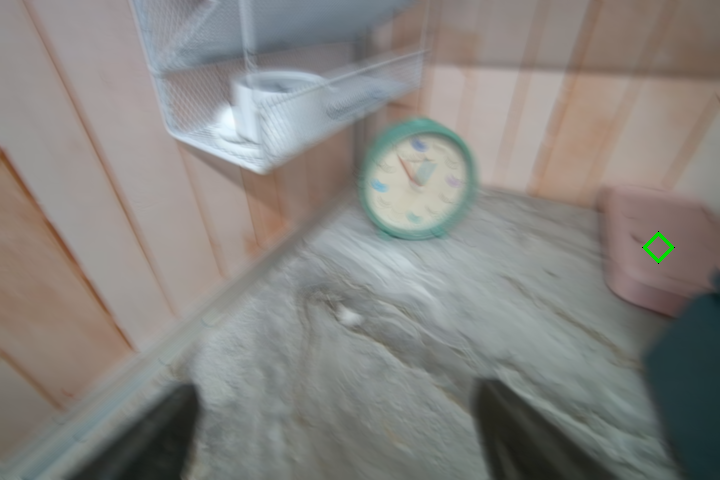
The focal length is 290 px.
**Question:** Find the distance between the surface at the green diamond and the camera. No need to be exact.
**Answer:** 11 in

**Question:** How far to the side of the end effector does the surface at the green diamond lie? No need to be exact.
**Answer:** Right: 12 in

